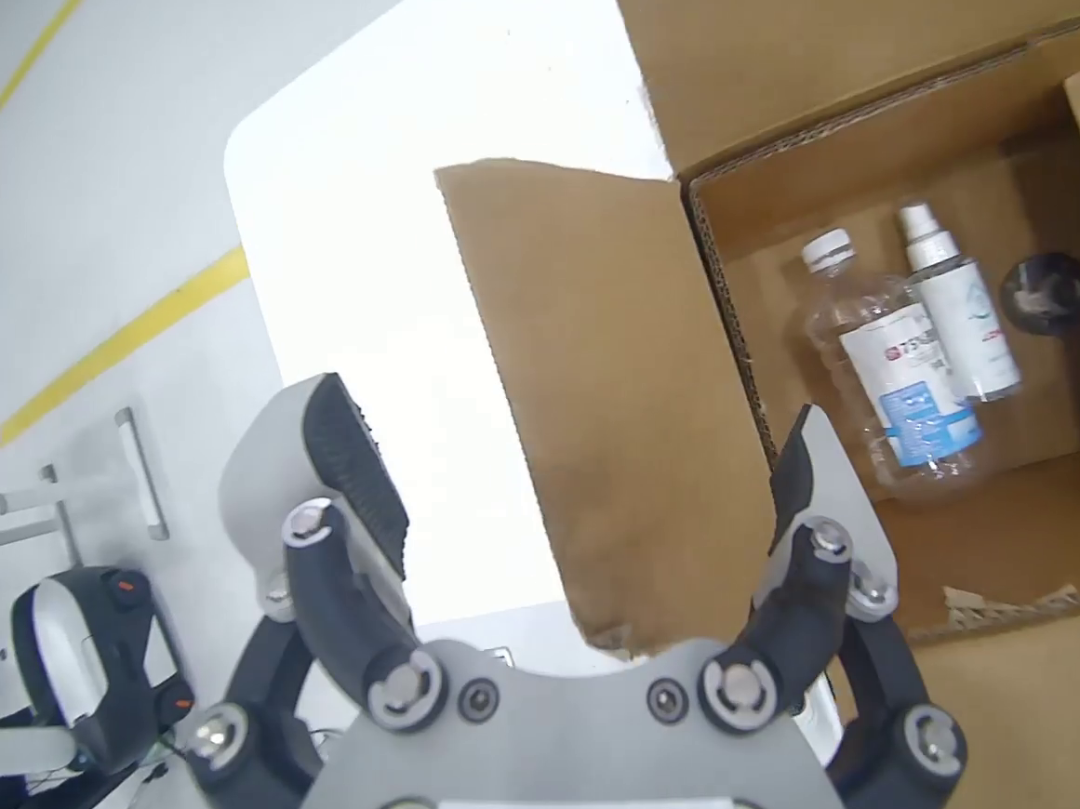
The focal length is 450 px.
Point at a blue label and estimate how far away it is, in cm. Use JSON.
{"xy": [924, 435], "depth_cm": 26.1}
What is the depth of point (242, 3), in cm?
123.3
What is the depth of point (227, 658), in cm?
147.2
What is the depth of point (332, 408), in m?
0.096
